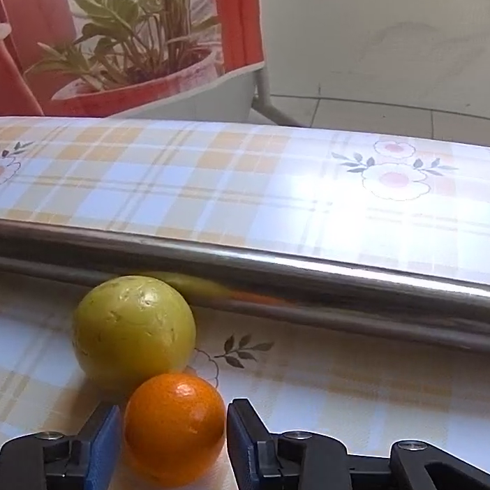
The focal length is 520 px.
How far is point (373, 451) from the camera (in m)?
0.168
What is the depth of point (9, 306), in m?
0.252
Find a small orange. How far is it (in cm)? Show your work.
Position in the image: (174, 424)
Edge pixels: (174, 373), (174, 486)
Size in pixels = 486 - 373 = 113 px
Physical size: about 3.7 cm
Depth = focal length * physical size / size in pixels = 520 * 3.7 / 113 = 17.0 cm
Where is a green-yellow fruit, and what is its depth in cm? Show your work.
Position in the image: (132, 329)
Edge pixels: (76, 354), (187, 306)
Size in pixels = sqrt((187 - 76)^2 + (354 - 306)^2) = 121 px
Physical size: about 4.6 cm
Depth = focal length * physical size / size in pixels = 520 * 4.6 / 121 = 19.8 cm
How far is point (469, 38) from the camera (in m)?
0.955
